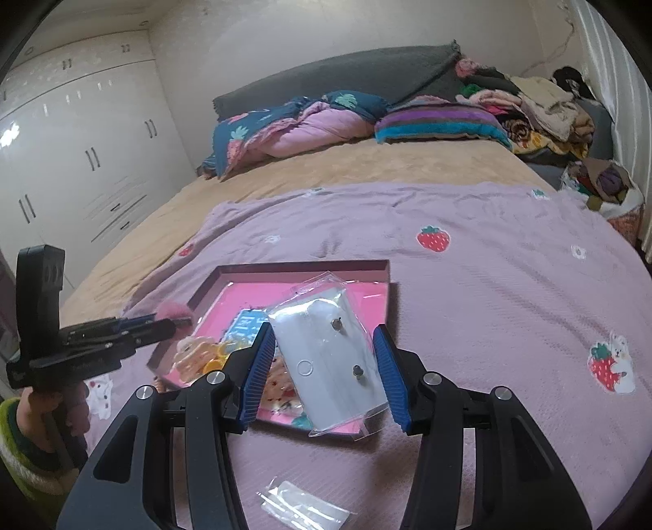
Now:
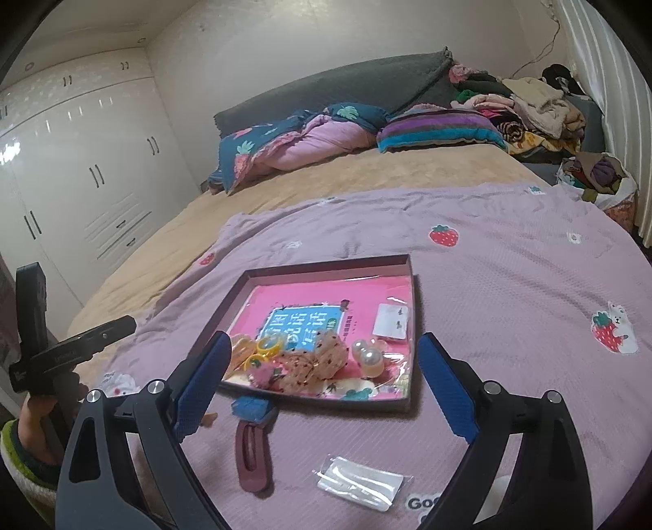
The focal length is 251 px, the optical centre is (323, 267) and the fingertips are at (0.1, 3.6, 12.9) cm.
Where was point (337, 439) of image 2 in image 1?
[287, 462]
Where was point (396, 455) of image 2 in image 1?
[348, 490]
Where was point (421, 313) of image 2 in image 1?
[396, 327]
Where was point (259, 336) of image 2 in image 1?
[223, 339]
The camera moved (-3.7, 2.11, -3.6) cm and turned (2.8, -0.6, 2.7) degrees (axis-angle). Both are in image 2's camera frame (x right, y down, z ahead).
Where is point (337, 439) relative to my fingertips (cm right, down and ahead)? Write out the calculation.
Match in image 1: (287, 462)
Lens distortion: too large to triangulate
Depth ≈ 21.0 cm
Right of the camera ≈ 1.3 cm
Down from the camera ≈ 17.3 cm
Offset = (right, down, depth) − fingertips = (1.3, 17.3, 21.0) − (0.1, 3.6, 12.9) = (1.2, 13.7, 8.1) cm
Would the fingertips close on that exact spot? no
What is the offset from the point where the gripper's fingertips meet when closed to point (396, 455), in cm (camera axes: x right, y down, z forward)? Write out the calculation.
Match in image 1: (348, 490)
Lens distortion: too large to triangulate
Depth ≈ 17.9 cm
Right of the camera ≈ 6.8 cm
Down from the camera ≈ 17.6 cm
Offset = (right, down, depth) − fingertips = (6.8, 17.6, 17.9) − (0.1, 3.6, 12.9) = (6.7, 14.0, 5.0) cm
Would the fingertips close on that exact spot? no
